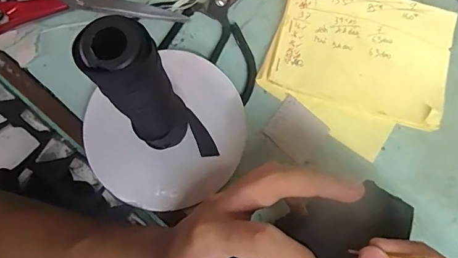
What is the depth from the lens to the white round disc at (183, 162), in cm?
36.1
